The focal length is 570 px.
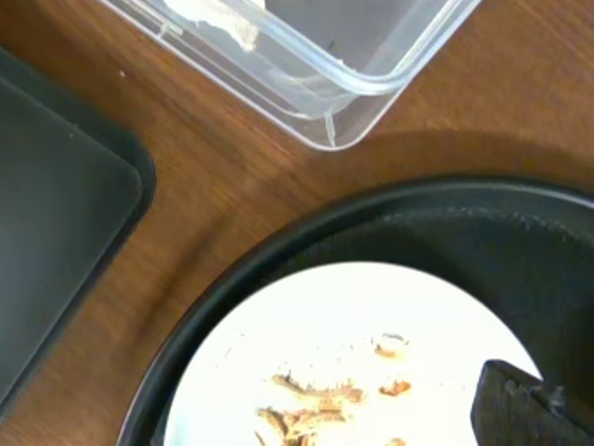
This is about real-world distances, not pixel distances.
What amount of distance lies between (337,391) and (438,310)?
63 millimetres

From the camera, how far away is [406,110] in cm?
31.4

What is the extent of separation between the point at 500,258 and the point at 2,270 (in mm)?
257

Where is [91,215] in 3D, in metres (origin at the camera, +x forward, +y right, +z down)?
(0.280, -0.106, -0.004)

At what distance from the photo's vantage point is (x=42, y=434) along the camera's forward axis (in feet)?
0.896

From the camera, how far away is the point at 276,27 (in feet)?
0.643

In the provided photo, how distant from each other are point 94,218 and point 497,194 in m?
0.205

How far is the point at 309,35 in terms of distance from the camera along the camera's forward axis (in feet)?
0.992

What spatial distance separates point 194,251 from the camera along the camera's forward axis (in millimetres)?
290

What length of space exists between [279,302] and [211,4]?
0.153 metres

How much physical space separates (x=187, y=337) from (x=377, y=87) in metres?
0.149

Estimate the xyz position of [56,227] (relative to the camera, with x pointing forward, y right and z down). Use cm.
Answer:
(27.7, -12.3, 0.3)

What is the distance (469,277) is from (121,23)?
22.7 cm

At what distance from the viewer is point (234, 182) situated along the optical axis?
295 millimetres

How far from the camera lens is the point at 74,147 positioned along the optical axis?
279 millimetres

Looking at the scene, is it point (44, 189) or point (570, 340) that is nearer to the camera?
point (44, 189)

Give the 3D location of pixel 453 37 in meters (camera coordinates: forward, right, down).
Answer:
(0.321, 0.084, -0.102)

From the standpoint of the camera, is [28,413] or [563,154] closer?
[28,413]

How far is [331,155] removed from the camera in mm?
305

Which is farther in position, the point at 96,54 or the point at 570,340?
the point at 570,340

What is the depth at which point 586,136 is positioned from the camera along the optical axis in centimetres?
33.2
